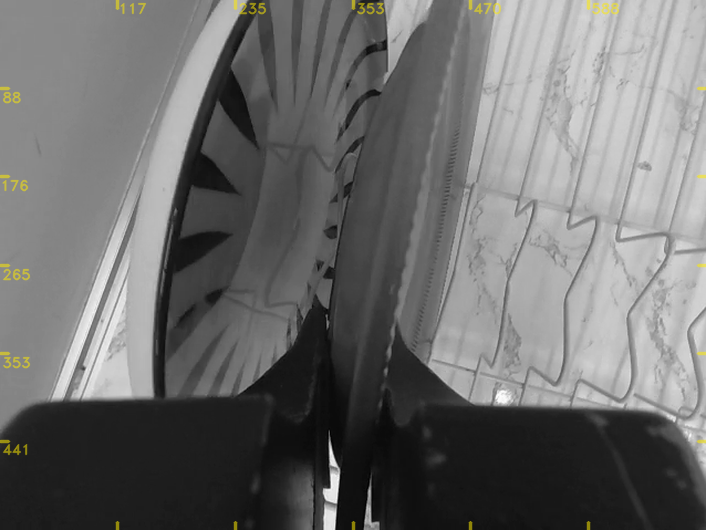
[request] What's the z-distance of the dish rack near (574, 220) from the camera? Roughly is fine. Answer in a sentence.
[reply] Seen from the camera, the dish rack near (574, 220) lies at a depth of 0.28 m.
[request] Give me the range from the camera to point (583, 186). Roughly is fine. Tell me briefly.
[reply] The picture puts point (583, 186) at a depth of 0.28 m.
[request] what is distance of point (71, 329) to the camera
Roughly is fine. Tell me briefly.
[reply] The depth of point (71, 329) is 0.34 m.
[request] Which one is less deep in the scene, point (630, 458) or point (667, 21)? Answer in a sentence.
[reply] From the camera's viewpoint, the closer of point (630, 458) and point (667, 21) is point (630, 458).
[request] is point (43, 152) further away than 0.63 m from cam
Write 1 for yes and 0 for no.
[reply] 0
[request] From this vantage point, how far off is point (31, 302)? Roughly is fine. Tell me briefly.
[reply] Point (31, 302) sits 0.29 m from the camera.
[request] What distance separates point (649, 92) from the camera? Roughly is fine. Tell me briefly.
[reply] The depth of point (649, 92) is 0.28 m.
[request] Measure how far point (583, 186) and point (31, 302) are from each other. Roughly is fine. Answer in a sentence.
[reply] The vector from point (583, 186) to point (31, 302) has a length of 0.37 m.
